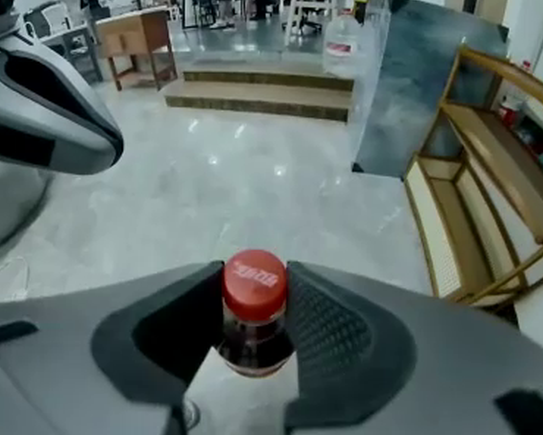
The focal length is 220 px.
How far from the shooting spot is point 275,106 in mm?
1460

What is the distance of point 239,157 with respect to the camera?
47.27 inches

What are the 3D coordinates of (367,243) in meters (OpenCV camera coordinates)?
(0.385, 0.114, 0.892)

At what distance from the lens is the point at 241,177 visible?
110.6 cm

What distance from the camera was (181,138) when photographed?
4.285ft

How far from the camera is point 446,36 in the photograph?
0.52m

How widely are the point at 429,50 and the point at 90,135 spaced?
1020 mm

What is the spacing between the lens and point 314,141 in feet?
4.26

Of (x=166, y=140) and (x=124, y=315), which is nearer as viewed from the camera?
(x=124, y=315)

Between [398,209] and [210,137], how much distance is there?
1.15m

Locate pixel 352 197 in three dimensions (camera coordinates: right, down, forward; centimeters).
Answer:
(38.6, -8.3, 103.5)

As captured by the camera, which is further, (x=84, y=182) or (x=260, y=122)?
(x=260, y=122)

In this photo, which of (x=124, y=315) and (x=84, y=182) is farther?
(x=84, y=182)

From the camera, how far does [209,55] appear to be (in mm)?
1782

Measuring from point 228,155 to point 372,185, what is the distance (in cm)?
79.7

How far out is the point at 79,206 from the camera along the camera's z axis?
94.3cm

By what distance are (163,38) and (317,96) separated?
1.67 metres

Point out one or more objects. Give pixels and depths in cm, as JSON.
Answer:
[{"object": "soda bottle", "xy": [254, 290], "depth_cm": 11.2}]
